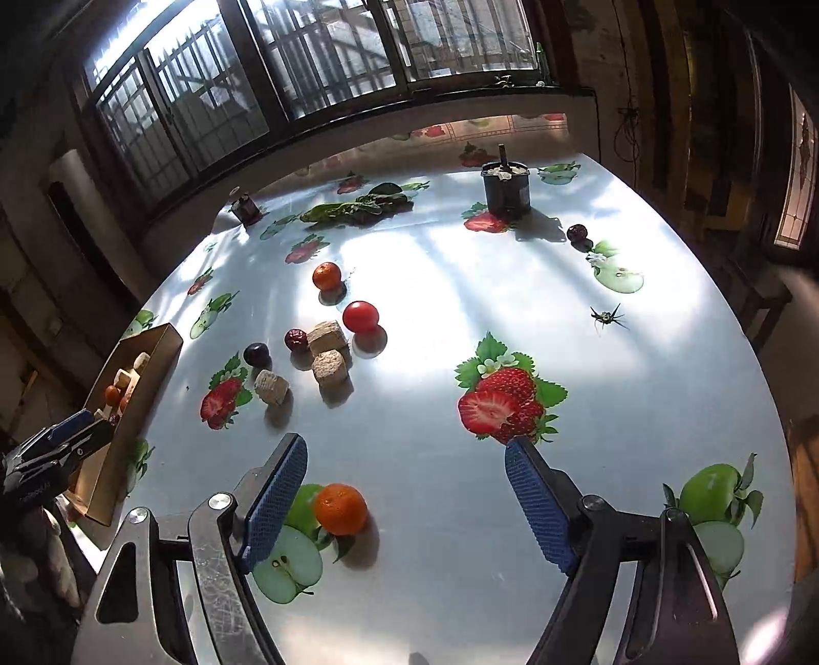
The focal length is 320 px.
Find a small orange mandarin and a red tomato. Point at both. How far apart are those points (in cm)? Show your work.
Small orange mandarin: pixel (339, 509), depth ~ 16.0 cm
Red tomato: pixel (359, 317), depth ~ 26.8 cm
Gap across the image ~ 11.9 cm
Depth gap = 26.8 - 16.0 = 10.8 cm
Straight-line distance = sqrt(gap across the image**2 + depth gap**2) = sqrt(11.9**2 + 10.8**2) = 16.1 cm
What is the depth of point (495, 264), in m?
0.30
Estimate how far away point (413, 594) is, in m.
0.14
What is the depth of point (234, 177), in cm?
122.1
